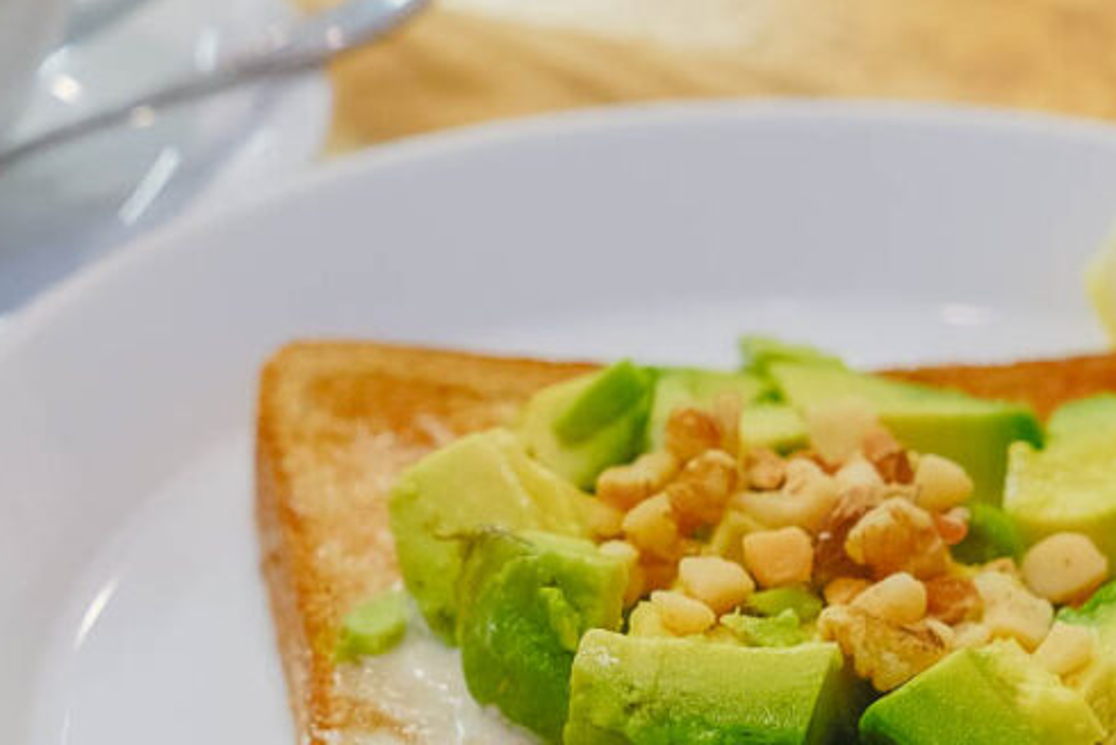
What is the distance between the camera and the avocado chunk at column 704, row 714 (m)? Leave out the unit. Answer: 0.374
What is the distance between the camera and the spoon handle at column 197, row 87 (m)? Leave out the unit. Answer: 0.508
